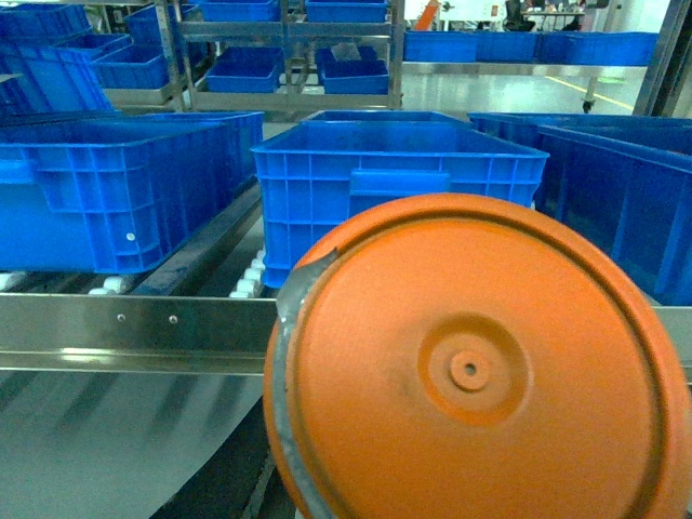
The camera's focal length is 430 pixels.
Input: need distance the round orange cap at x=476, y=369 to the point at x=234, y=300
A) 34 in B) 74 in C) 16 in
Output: C)
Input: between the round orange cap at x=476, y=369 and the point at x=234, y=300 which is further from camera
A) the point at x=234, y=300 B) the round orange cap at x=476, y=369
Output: A)
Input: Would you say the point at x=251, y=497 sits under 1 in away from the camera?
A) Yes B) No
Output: B)
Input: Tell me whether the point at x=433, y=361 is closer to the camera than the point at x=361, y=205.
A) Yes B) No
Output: A)
